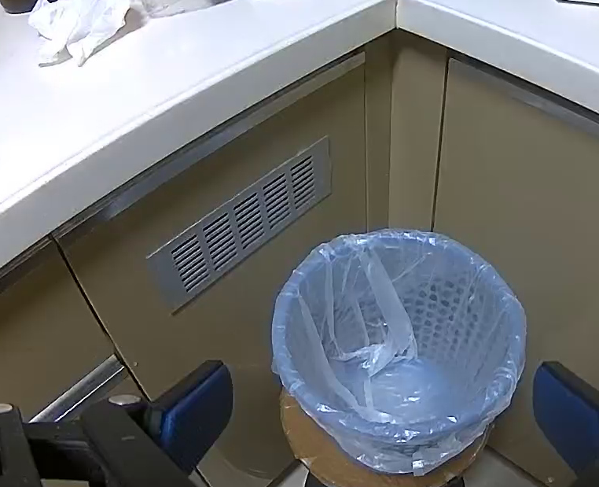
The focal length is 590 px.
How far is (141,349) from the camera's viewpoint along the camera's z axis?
553mm

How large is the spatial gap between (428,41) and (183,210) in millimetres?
294

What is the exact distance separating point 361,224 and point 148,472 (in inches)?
26.27

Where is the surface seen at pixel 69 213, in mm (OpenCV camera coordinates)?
(-165, -20, 393)

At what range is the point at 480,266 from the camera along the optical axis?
58.9 centimetres

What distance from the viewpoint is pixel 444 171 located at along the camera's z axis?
64.9 centimetres

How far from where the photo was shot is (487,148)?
576mm

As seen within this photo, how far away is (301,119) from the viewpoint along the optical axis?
55.5 centimetres

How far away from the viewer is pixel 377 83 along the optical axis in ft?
2.004

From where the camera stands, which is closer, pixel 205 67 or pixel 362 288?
pixel 205 67

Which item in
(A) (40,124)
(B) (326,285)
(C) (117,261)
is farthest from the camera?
(B) (326,285)

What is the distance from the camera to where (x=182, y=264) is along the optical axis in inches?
21.19

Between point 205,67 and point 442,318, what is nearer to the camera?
point 205,67

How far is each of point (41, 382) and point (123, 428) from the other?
440mm

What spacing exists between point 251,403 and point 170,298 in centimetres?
26.4

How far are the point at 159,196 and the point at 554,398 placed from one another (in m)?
0.404

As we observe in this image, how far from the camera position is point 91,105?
0.430 metres

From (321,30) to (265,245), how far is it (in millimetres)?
237

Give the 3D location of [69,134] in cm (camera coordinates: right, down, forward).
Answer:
(-17.2, -7.8, 40.2)

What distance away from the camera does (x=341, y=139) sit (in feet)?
2.025

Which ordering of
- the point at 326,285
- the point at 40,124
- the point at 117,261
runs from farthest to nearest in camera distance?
the point at 326,285 → the point at 117,261 → the point at 40,124

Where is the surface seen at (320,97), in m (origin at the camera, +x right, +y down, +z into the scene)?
(0.019, -0.142, 0.556)

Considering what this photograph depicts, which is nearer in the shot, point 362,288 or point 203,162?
point 203,162
